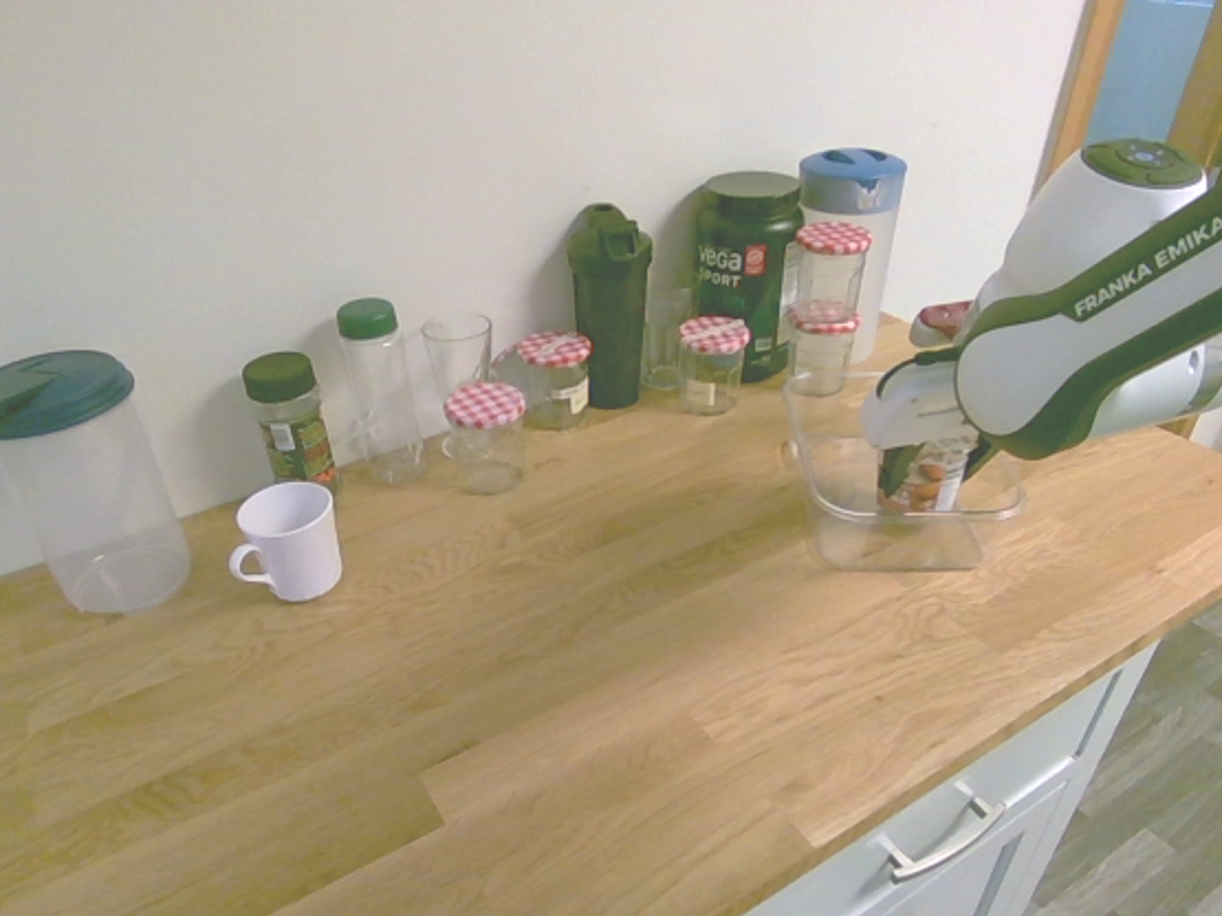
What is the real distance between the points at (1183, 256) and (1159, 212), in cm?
12.8
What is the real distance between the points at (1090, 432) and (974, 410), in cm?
6.4
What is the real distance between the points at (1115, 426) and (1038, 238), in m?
0.142
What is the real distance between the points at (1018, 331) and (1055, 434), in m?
0.064
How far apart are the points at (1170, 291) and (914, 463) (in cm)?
34.4
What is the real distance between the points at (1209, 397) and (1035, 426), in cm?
11.3
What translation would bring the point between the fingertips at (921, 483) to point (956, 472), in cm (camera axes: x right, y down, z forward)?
3.2, -1.0, -0.4
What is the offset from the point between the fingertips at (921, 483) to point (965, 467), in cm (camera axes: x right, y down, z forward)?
3.3, -1.3, -1.8
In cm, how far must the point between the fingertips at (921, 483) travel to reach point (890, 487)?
4.6
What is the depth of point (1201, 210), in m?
0.400
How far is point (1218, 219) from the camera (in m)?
0.393
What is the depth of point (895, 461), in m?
0.767
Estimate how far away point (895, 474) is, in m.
0.774
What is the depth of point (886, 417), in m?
0.677
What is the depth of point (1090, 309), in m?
0.455
